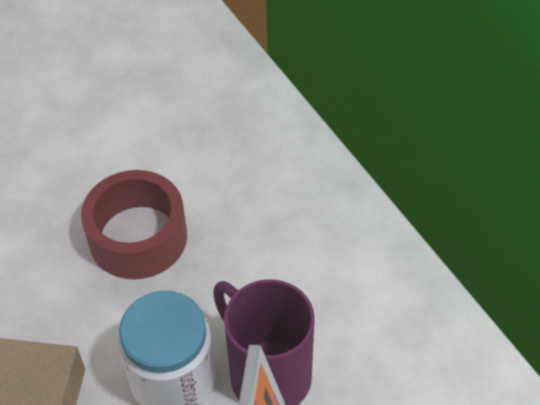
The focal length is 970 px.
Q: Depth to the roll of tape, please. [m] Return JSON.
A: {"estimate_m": 0.987}
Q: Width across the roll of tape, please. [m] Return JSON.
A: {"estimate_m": 0.097}
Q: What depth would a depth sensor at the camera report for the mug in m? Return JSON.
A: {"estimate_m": 0.886}
